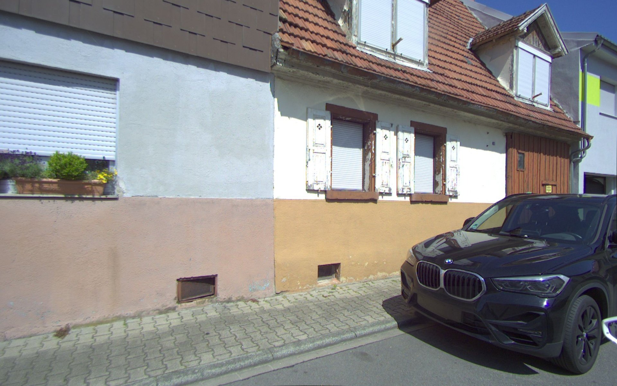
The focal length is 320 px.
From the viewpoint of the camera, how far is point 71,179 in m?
3.38

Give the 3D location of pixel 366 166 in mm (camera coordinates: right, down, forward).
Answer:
(990, -501, 5662)

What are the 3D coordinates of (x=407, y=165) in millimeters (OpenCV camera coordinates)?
(1845, -539, 6031)

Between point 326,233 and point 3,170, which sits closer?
point 3,170

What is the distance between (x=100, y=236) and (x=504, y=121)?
8.21m

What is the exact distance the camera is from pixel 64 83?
346 centimetres

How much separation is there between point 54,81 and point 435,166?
6.35 meters

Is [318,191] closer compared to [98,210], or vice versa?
[98,210]

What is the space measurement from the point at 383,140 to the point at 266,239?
275cm

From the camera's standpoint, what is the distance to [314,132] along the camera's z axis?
496cm

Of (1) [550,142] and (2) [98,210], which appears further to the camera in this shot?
(1) [550,142]

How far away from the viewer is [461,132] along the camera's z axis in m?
7.00

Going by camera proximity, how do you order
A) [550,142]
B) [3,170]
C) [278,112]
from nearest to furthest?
1. [3,170]
2. [278,112]
3. [550,142]

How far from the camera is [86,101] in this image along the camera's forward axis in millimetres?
3579

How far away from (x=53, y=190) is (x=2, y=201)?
0.42 meters

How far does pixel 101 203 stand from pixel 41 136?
0.88 m

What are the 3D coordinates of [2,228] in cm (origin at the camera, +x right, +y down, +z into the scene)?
(-305, 32, 312)

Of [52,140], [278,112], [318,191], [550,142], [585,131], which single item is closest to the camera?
[52,140]

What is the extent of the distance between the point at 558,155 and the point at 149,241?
34.9 feet

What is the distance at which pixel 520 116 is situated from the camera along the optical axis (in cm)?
725

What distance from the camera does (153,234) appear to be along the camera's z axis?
149 inches

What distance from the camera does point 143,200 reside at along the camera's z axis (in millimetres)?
3775

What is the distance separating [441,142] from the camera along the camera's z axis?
6.53 meters
